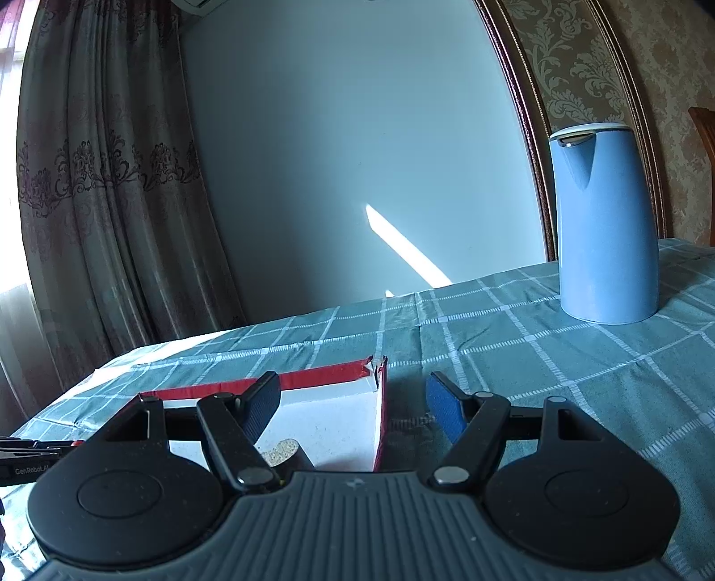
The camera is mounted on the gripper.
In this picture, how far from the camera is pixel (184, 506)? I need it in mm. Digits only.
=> 44
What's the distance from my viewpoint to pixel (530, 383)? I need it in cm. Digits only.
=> 26.0
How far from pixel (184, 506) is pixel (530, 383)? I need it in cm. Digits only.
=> 28.7
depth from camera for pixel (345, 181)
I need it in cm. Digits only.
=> 108.3
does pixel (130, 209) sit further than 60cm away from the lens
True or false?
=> true
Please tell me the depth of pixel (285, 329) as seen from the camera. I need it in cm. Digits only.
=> 58.8
